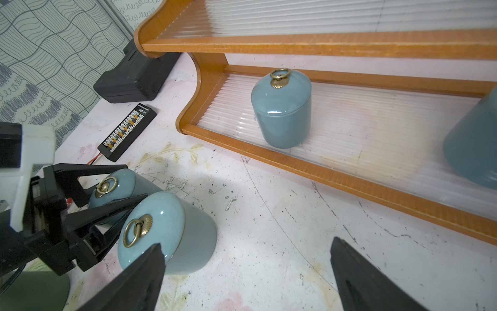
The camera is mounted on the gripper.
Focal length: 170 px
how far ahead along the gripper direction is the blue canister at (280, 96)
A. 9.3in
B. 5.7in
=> B
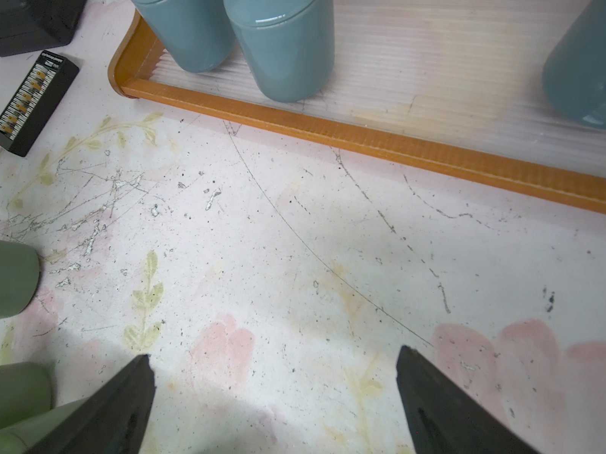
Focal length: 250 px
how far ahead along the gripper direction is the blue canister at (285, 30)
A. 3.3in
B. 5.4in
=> B
